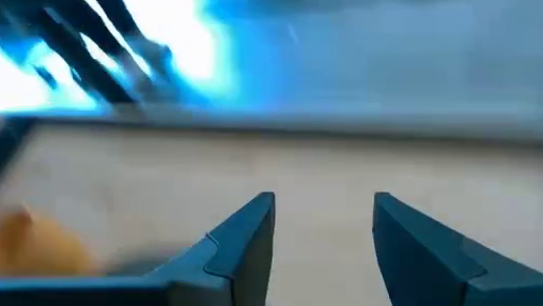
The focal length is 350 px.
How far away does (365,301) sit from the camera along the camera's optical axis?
0.345 meters

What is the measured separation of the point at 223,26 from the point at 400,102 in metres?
1.212

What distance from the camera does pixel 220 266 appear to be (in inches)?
2.44

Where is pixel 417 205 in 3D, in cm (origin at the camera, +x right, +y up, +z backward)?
(16.4, -5.9, -37.8)

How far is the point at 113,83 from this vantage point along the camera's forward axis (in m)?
1.364

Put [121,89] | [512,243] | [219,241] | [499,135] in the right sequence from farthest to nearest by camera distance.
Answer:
[121,89] > [499,135] > [512,243] > [219,241]

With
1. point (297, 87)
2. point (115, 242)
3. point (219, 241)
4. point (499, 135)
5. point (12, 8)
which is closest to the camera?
point (219, 241)

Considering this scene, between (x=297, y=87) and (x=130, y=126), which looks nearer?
(x=130, y=126)

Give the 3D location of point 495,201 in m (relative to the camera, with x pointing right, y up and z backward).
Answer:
(0.239, -0.052, -0.352)

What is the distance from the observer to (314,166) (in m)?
0.448

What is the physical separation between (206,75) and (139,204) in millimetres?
1473

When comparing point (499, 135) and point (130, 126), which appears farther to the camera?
point (130, 126)

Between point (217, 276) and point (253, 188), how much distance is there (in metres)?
0.403

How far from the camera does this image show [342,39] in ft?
5.655

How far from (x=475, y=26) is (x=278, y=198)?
1529mm

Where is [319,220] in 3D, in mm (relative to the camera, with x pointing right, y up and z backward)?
(57, -80, -407)

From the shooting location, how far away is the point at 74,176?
1.925 feet

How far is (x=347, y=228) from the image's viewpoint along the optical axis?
391 millimetres

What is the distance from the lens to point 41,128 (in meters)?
0.691

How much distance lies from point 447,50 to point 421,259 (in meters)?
1.650

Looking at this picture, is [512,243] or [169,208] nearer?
[512,243]

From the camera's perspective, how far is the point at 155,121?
1.903ft

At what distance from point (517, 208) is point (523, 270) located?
1.168ft
